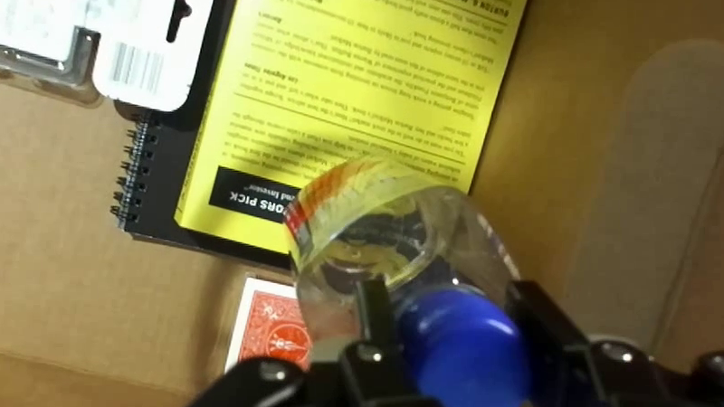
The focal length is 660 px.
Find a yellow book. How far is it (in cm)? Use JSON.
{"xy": [366, 56], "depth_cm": 32.6}
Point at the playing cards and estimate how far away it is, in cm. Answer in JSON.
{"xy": [275, 326], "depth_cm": 36.5}
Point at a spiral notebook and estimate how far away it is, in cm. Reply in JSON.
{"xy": [160, 181], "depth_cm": 34.4}
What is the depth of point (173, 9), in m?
0.322
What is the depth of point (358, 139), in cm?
33.2
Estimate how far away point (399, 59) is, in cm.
32.9
